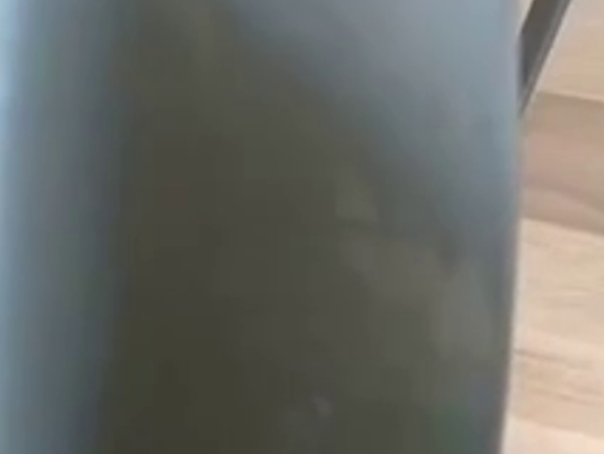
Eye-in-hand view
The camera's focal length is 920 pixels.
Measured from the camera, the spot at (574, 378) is 36.3 cm away.
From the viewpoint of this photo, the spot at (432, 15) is 6.7 cm away.
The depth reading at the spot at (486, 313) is 6.8 cm.
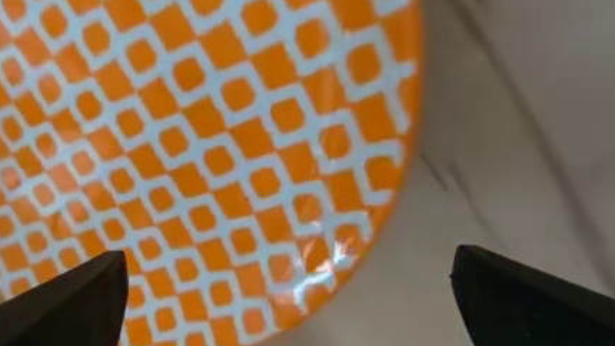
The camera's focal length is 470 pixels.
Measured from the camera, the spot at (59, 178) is 17.2 cm away.
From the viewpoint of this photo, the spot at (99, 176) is 16.7 cm away.
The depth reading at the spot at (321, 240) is 14.4 cm.
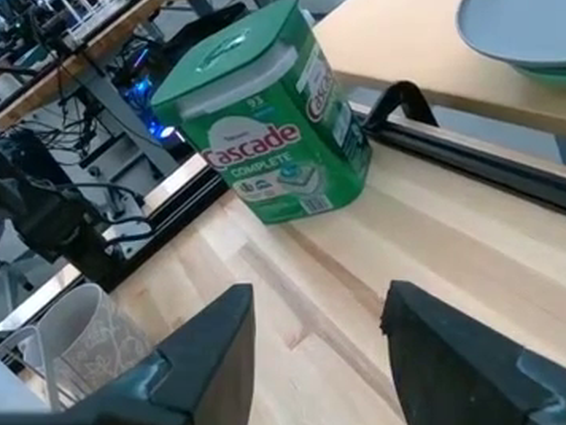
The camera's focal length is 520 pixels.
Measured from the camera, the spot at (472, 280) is 41.2 cm away.
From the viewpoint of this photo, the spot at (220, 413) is 6.7 cm away.
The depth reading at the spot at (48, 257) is 66.5 cm.
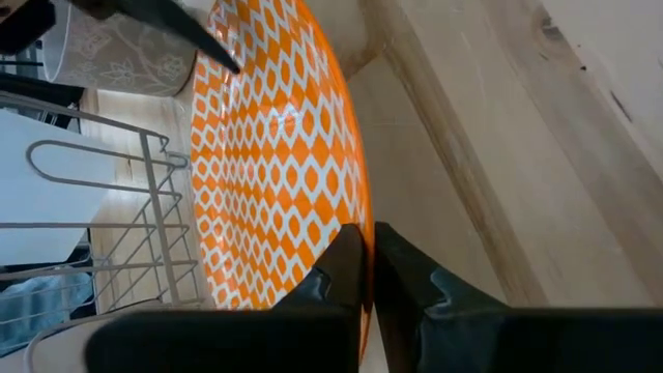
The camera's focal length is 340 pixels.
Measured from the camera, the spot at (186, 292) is 28.1 cm away.
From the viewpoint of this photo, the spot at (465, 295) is 6.1 cm away.
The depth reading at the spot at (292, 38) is 14.4 cm.
